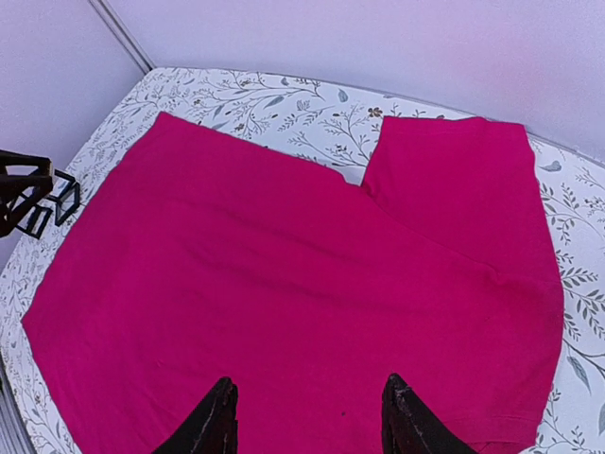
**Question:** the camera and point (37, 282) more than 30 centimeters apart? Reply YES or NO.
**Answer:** YES

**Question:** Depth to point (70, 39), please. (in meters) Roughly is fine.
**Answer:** 0.52 meters

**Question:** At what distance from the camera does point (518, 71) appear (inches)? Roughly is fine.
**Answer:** 10 inches

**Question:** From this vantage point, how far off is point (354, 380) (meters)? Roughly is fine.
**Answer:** 0.24 meters

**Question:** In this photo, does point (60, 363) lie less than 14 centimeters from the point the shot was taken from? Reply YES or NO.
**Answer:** NO

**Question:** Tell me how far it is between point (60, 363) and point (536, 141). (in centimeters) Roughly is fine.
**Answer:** 67 centimeters

